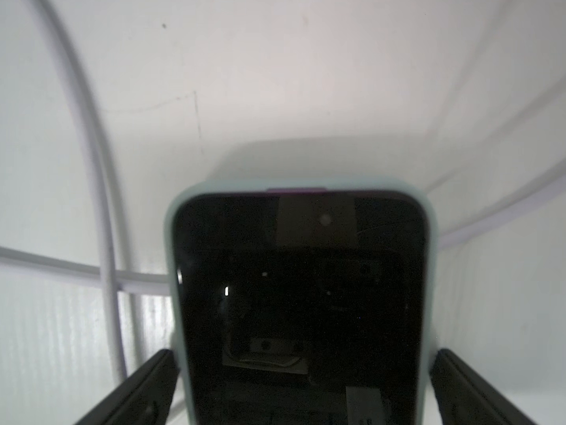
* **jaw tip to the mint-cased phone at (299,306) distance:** 2.8 cm.
